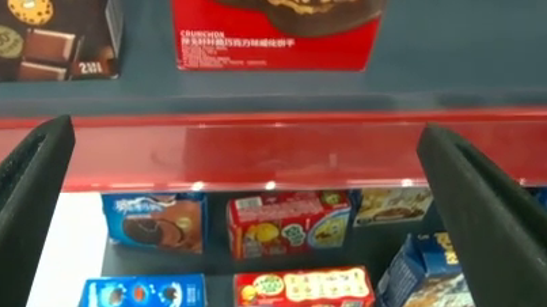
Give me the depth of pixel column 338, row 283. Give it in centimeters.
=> Pixel column 338, row 283 sits about 48.7 cm away.
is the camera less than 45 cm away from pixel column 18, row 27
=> Yes
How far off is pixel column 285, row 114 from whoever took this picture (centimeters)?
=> I'd estimate 21.6 cm.
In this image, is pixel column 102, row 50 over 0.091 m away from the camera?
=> Yes
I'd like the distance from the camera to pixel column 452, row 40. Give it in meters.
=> Estimated at 0.260 m.
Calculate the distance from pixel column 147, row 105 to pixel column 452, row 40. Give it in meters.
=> Looks like 0.170 m.
